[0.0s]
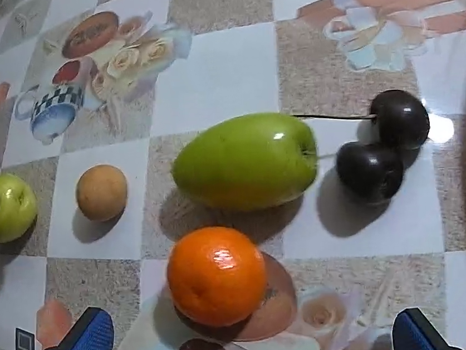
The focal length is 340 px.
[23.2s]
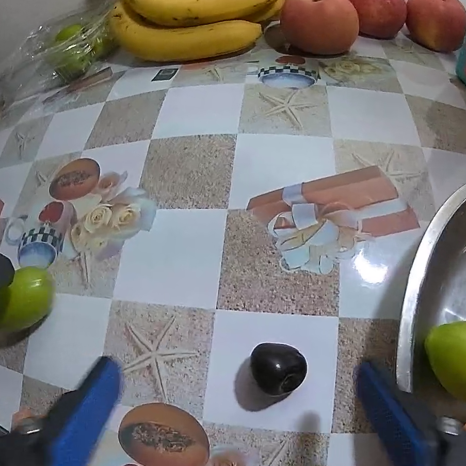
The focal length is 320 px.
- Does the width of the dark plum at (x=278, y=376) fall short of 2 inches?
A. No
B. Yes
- B.
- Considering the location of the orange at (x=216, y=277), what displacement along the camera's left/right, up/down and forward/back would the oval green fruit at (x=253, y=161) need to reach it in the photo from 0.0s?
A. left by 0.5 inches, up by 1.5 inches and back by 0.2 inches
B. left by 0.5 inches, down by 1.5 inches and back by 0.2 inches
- B.
